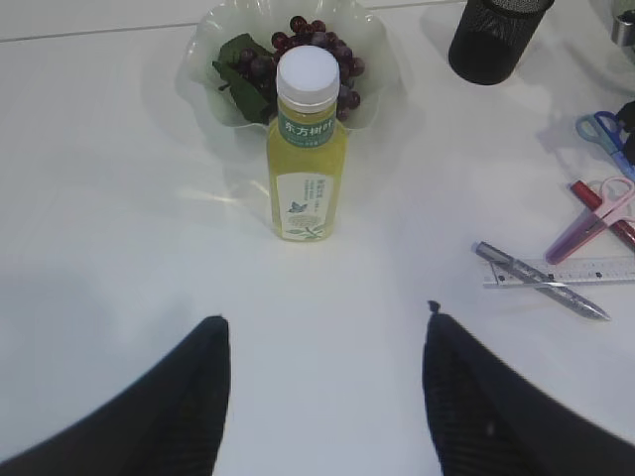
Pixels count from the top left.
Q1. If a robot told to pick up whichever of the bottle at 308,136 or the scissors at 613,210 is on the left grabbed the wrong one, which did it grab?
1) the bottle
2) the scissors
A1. 2) the scissors

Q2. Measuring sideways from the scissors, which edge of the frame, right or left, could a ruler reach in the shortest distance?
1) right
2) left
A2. 1) right

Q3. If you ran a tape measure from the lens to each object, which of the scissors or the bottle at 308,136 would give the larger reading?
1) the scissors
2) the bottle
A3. 1) the scissors

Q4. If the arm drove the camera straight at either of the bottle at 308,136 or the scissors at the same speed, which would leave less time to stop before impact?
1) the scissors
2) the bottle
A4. 2) the bottle

